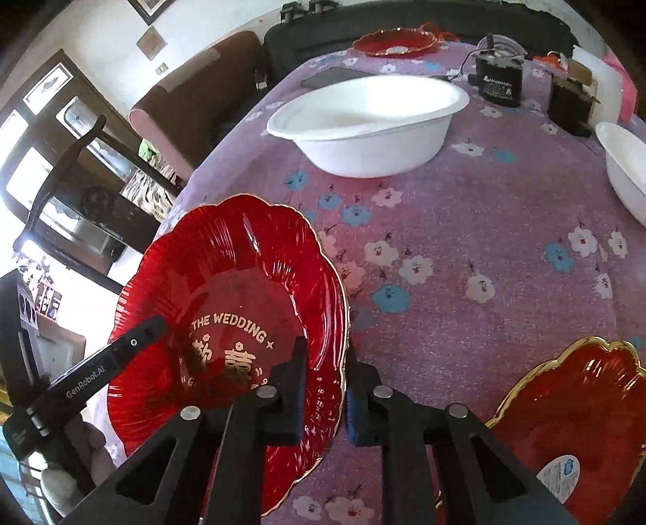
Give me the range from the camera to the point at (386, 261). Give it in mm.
148 mm.

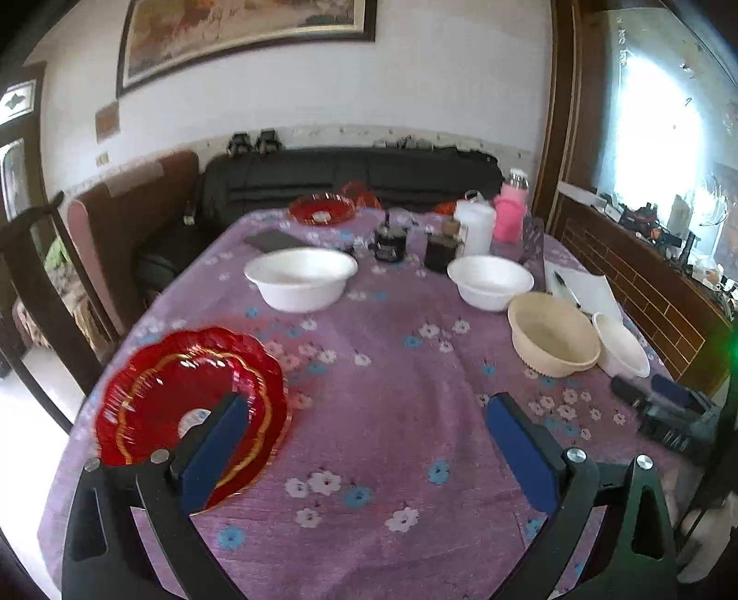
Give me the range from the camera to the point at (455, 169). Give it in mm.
1435 mm.

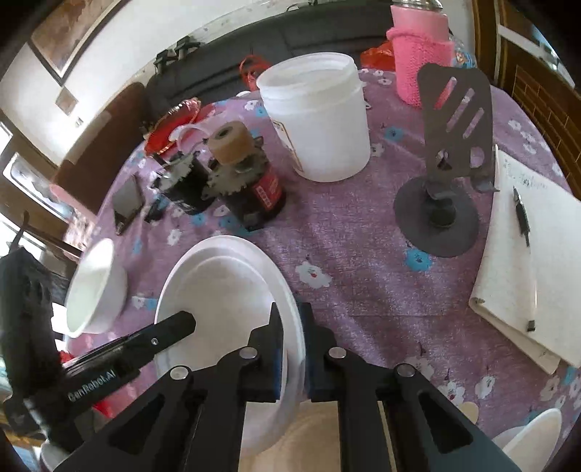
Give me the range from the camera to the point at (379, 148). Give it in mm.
205 mm.

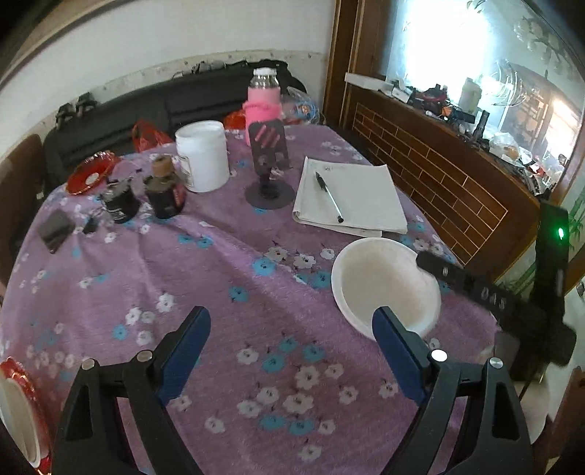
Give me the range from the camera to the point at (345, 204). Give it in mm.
353 mm.

